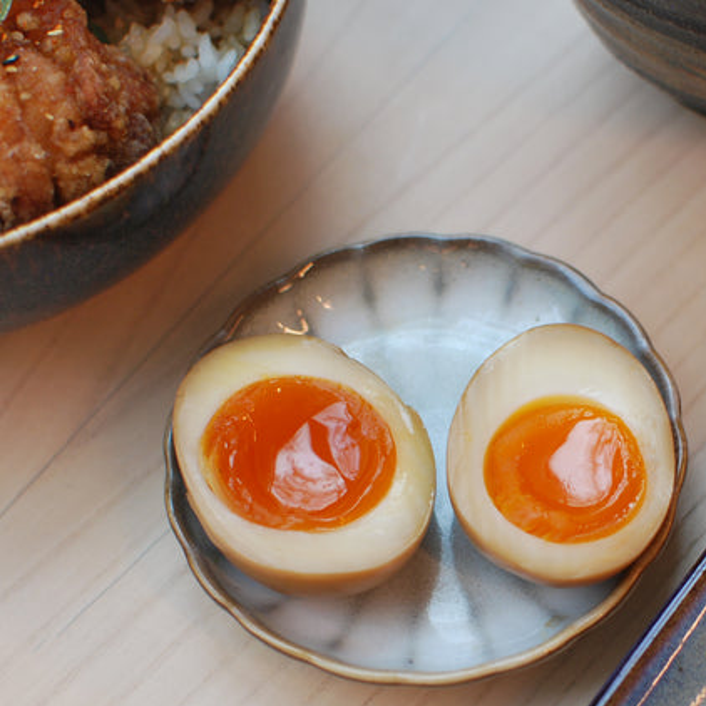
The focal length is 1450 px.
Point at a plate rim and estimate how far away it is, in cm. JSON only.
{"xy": [494, 663], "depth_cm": 27.4}
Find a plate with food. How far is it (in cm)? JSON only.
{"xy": [407, 455], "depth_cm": 28.1}
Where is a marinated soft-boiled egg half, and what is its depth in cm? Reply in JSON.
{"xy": [561, 455], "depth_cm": 28.2}
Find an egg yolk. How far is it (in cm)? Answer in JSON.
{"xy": [298, 454], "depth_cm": 28.2}
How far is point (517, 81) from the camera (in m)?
0.351
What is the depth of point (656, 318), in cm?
32.6
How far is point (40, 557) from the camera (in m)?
0.300
